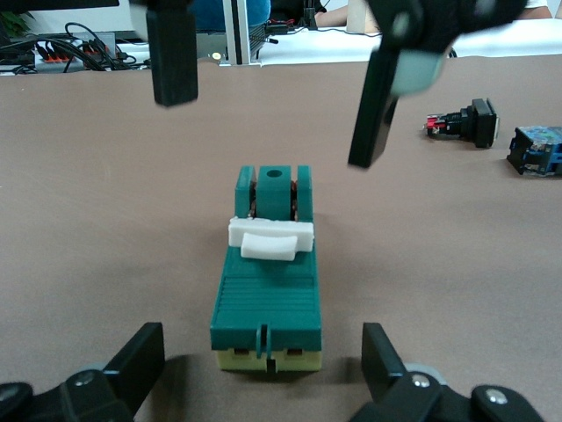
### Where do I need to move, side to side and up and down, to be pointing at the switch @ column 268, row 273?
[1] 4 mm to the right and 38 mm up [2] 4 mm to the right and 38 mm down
1

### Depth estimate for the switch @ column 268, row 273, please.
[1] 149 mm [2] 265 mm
1

